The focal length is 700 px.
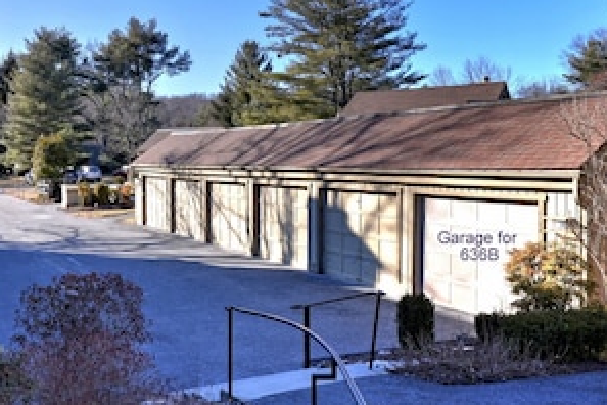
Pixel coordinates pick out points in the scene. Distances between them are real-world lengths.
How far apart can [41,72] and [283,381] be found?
48270 millimetres

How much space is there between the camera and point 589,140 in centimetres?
1193

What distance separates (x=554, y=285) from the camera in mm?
11413

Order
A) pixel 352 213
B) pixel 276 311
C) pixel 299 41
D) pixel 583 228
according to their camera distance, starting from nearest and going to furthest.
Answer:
pixel 583 228 → pixel 276 311 → pixel 352 213 → pixel 299 41

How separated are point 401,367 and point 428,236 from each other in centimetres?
638

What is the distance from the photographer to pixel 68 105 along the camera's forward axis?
170 feet

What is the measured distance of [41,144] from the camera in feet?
136

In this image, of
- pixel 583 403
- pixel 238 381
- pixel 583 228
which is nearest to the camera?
pixel 583 403

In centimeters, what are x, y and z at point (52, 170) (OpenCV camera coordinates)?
(-1531, -192, 4154)

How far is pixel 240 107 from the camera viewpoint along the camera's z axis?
169 feet

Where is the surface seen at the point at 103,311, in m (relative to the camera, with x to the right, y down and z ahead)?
(-1.71, 0.93, 5.84)

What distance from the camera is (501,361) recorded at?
28.0 feet

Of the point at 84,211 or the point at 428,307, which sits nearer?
the point at 428,307

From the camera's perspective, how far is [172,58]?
192 feet

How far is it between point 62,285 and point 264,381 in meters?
3.24

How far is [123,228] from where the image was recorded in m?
29.4

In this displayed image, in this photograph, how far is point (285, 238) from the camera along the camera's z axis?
65.2ft

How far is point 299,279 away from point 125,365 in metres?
12.5

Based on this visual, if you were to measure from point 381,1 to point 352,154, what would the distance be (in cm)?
2623

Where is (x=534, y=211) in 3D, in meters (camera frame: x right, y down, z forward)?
(3.99, 0.17, 12.46)

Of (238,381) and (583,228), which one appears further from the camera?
(583,228)

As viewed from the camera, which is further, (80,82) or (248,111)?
(80,82)

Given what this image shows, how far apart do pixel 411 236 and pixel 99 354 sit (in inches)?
413
